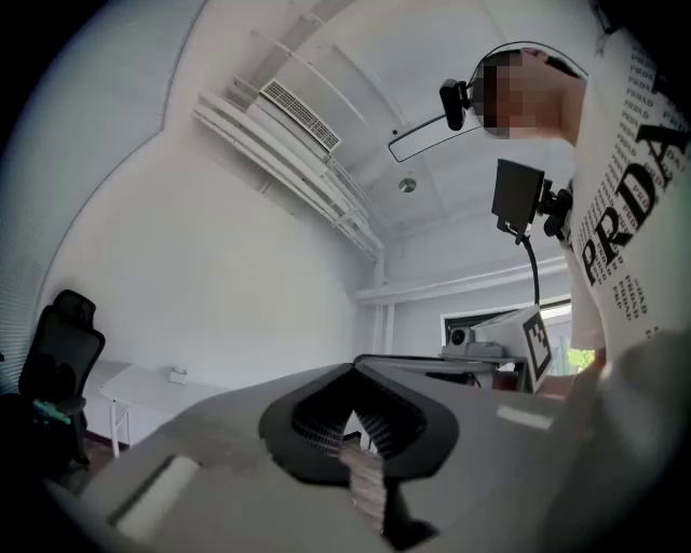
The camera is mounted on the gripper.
<question>does the camera sit more than 2.6 meters from point (214, 204)
Return a boolean.</question>
<answer>false</answer>
<question>Guess how far point (326, 246) is from the lens. Measure in m. Leave out the unit.</question>
<answer>2.24</answer>
<question>Identify the one closer to the camera: point (246, 219) or point (324, 264).</question>
<answer>point (246, 219)</answer>
<question>If I'm looking through this camera, how far away is point (292, 346)? Measure in m. Leave out the unit.</question>
<answer>1.57</answer>
